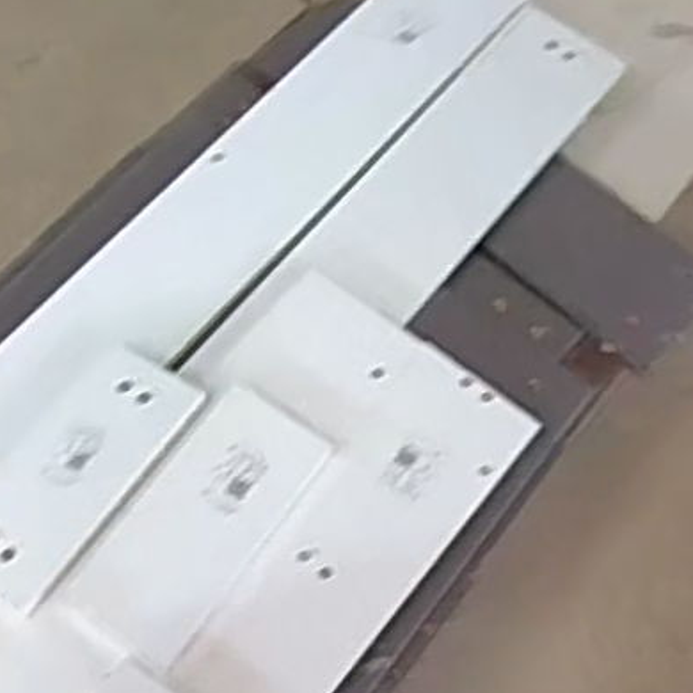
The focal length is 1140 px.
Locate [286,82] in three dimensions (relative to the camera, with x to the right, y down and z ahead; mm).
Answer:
(-62, -274, 1200)

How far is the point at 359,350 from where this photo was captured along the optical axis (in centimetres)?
102.1

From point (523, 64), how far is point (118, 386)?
0.54 meters

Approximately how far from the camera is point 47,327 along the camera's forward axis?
102.3 centimetres

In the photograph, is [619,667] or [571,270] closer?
[571,270]

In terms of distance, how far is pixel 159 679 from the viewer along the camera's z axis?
0.85 meters

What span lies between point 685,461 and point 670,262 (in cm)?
32.6

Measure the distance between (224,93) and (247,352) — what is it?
1.107ft

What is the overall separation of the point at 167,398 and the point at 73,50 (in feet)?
3.02

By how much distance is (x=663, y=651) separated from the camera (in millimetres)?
1305

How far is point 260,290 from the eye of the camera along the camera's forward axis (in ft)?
3.44

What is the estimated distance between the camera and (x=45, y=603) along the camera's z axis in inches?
34.45

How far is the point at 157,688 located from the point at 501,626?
0.53 m

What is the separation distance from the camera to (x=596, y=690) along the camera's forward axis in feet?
4.18

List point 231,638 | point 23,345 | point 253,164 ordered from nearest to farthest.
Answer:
point 231,638, point 23,345, point 253,164

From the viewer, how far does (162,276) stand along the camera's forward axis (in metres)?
1.05

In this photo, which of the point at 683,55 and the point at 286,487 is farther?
the point at 683,55

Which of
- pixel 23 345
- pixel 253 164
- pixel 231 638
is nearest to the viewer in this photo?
pixel 231 638

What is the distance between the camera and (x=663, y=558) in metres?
1.34

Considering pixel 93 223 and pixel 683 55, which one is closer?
pixel 93 223

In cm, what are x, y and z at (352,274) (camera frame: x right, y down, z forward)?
(0.5, -6.7, 107.4)

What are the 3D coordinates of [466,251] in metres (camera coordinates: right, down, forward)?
(0.117, -0.092, 1.134)

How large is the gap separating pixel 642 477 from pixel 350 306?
49.8cm
